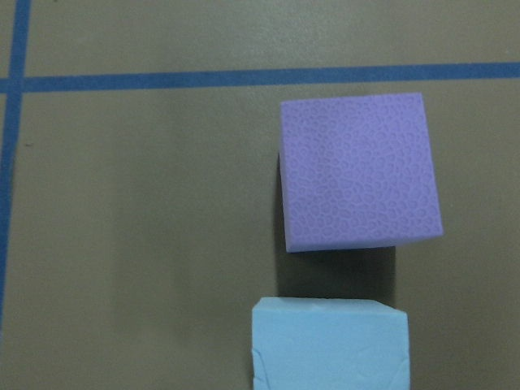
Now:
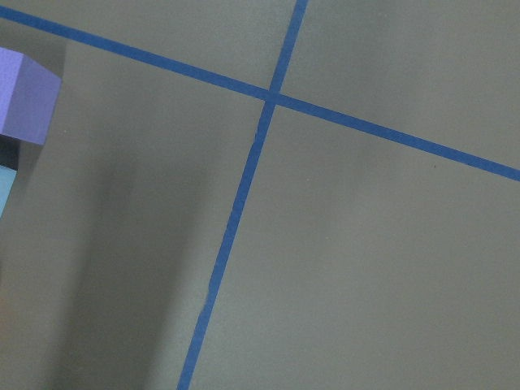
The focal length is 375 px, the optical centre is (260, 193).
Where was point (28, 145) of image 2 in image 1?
[371, 252]
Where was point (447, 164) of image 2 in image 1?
out of view
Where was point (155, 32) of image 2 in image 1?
[482, 33]
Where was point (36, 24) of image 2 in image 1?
[317, 76]
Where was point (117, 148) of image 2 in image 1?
[504, 211]
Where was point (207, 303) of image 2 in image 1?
out of view
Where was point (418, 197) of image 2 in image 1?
out of view
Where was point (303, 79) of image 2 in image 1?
out of view
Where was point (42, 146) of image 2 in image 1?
[394, 247]
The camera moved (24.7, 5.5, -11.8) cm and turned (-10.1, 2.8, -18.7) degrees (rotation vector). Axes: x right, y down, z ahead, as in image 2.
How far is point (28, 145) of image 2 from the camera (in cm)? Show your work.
In image 1: (371, 252)
Lens distortion: small
With the camera's turn undone = (371, 252) rotated by (10.1, -2.8, 18.7) degrees = (336, 215)
Shift in x = 336 - 28 = 308 px
Pixels from centre = 336 - 260 = 76 px
Depth = (focal length * move right - pixels from centre * move ahead) / shift = (375 * 24.7 - 76 * (-11.8)) / 308 = (9262.5 - (-896.8)) / 308 = 10159.3 / 308 = 33.0 cm
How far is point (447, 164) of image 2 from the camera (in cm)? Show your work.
In image 1: out of view, so can't triangulate
Estimated depth ≈ 35.0 cm
